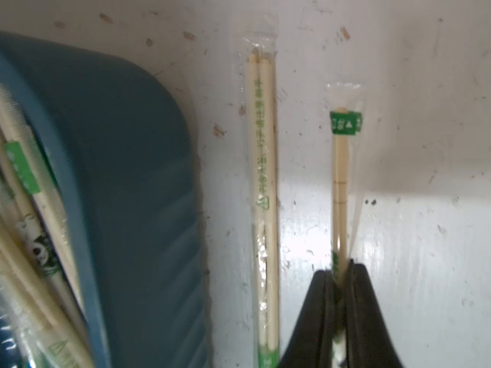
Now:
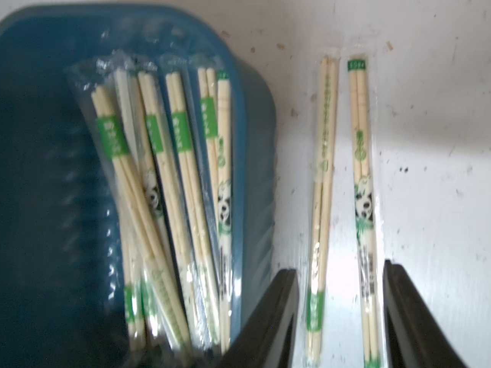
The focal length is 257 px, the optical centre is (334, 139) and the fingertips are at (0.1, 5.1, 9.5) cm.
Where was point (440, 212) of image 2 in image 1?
[418, 252]
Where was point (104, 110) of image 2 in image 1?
out of view
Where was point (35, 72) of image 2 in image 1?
out of view
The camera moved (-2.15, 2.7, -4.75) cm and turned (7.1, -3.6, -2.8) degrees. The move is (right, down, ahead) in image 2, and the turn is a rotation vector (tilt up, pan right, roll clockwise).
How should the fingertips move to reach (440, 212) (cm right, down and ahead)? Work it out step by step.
In image 1: (418, 252)
Lens distortion: small
Without the rotation = (418, 252) rotated by (-7.1, 3.6, 2.8) degrees = (436, 301)
Shift in y = 301 - 212 = 89 px
Pixels from centre = 301 - 139 = 162 px
Depth = (focal length * move down - pixels from centre * move ahead) / shift = (257 * 2.7 - 162 * (-4.75)) / 89 = (693.9 - (-769.5)) / 89 = 1463.4 / 89 = 16.4 cm
Right of the camera ~ 6.8 cm
Down from the camera ~ 4.4 cm
From the fingertips = (right, down, depth) - fingertips = (6.8, 4.4, 16.4) - (0.1, 5.1, 9.5) = (6.7, -0.7, 6.9) cm
Between the fingers? no
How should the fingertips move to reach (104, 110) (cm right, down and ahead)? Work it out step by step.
In image 1: out of view, so can't triangulate
Depth by eye ~ 18.2 cm
Right of the camera ~ -16.4 cm
Down from the camera ~ -1.9 cm
From the fingertips = (right, down, depth) - fingertips = (-16.4, -1.9, 18.2) - (0.1, 5.1, 9.5) = (-16.5, -7.0, 8.7) cm
Between the fingers? no
